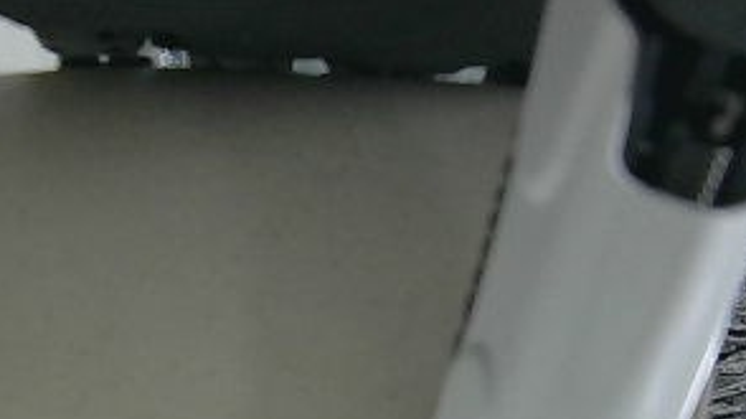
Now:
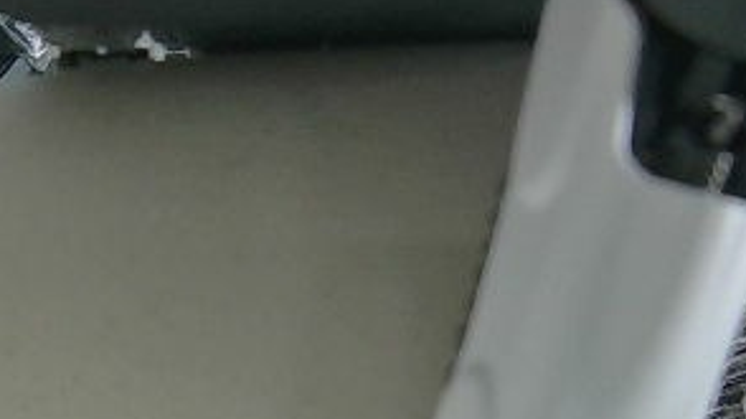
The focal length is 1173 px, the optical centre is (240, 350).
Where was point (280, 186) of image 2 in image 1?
moved
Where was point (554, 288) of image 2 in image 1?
moved
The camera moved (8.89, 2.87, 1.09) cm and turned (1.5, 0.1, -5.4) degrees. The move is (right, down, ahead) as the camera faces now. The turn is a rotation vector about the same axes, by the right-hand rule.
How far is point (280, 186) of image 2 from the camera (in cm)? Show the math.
Same point in image 1: it moved, so can't triangulate
Depth ≈ 10.5 cm
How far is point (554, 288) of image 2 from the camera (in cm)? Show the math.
Same point in image 1: it moved, so can't triangulate
Depth ≈ 7.8 cm
